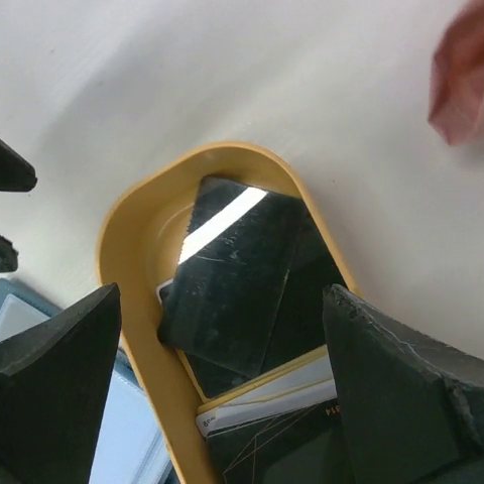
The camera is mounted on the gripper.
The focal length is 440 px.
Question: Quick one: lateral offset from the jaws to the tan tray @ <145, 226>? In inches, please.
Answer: left 1.5 in

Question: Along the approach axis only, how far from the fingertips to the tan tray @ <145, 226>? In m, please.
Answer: 0.063 m

